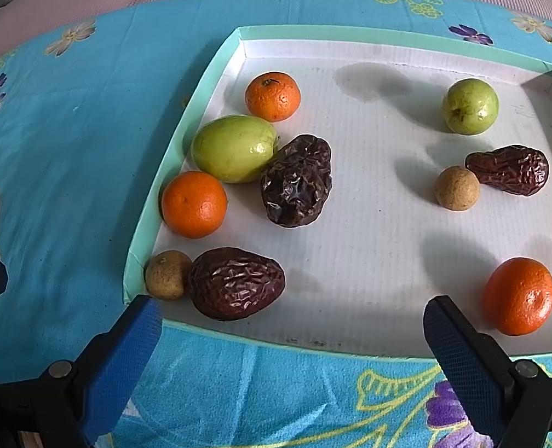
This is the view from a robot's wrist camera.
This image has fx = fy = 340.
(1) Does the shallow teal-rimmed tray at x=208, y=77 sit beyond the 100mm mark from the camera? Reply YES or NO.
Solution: YES
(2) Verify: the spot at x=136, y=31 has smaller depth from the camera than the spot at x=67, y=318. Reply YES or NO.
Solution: NO
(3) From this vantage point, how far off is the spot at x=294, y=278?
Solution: 173mm
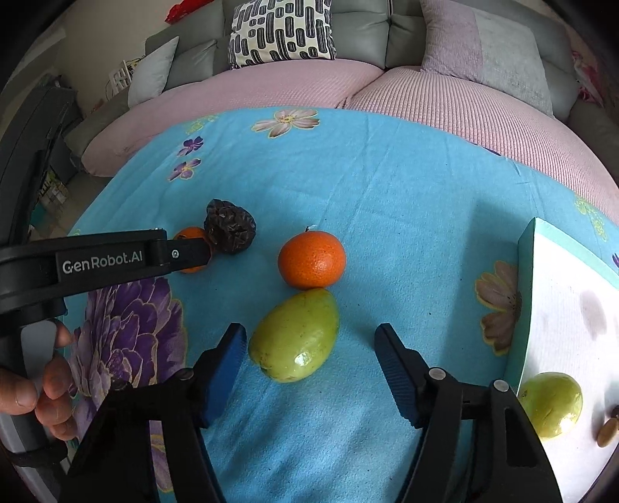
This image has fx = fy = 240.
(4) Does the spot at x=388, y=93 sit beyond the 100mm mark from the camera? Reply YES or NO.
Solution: YES
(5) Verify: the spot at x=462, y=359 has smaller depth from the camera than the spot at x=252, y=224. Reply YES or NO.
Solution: YES
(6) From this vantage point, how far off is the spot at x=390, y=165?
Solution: 195mm
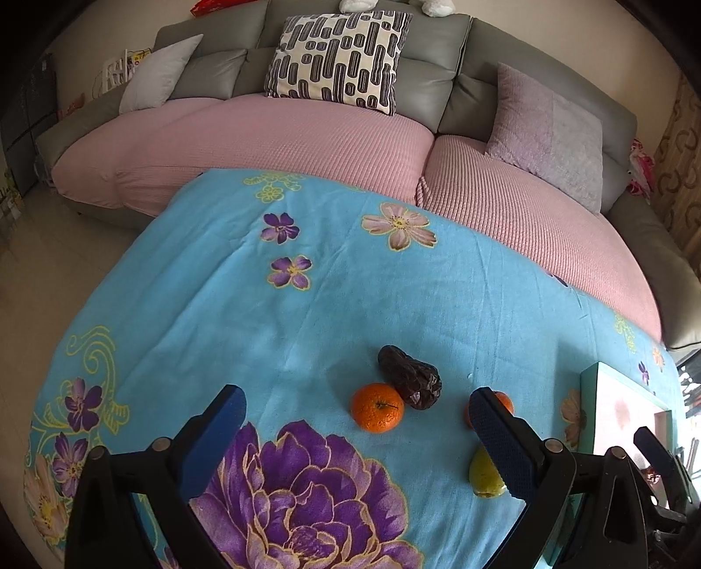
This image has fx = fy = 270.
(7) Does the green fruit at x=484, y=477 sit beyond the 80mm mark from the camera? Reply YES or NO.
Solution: YES
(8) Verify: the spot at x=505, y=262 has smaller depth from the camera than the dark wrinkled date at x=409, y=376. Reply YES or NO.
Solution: NO
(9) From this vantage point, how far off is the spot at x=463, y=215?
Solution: 388mm
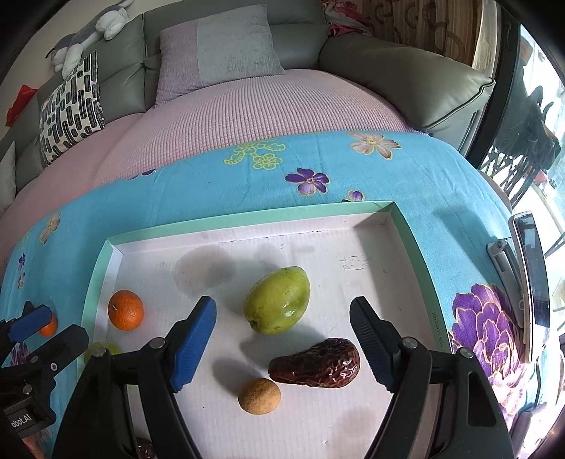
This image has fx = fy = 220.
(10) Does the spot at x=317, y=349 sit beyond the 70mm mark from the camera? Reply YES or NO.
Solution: YES
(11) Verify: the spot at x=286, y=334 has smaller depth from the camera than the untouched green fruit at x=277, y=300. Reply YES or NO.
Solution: NO
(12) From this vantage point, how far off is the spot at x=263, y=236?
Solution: 195mm
